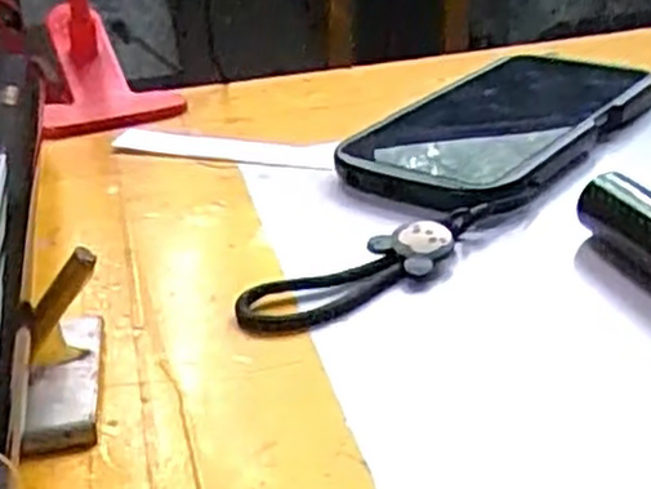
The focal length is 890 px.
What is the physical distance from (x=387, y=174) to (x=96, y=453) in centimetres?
16.5

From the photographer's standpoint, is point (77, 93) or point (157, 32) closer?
point (77, 93)

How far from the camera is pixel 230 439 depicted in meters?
0.23

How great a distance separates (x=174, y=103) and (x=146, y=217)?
4.93 inches

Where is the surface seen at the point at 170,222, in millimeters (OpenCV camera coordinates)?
(-59, -8, 347)

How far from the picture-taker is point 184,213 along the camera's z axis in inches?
13.96

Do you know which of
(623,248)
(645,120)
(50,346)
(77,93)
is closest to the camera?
(50,346)

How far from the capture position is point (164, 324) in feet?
0.91

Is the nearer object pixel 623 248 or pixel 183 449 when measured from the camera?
pixel 183 449

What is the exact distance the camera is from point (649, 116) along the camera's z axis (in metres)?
0.41

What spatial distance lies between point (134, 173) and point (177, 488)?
20.6cm

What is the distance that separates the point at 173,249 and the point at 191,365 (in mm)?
77

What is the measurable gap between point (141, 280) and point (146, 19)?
120.0cm

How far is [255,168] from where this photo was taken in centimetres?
38.2

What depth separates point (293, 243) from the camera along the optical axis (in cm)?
34.7

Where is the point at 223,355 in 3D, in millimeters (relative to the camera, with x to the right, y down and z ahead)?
(-30, 32, 261)

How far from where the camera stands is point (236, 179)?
37.5cm

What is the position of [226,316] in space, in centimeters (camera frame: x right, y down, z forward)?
(-3.1, 2.2, 27.8)

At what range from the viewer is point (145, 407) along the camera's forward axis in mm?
241

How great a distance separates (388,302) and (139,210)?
126 mm

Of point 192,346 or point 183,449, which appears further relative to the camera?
point 192,346

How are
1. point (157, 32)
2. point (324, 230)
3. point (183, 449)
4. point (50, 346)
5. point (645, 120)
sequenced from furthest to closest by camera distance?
1. point (157, 32)
2. point (645, 120)
3. point (324, 230)
4. point (50, 346)
5. point (183, 449)

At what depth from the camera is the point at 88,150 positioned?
42.2 centimetres
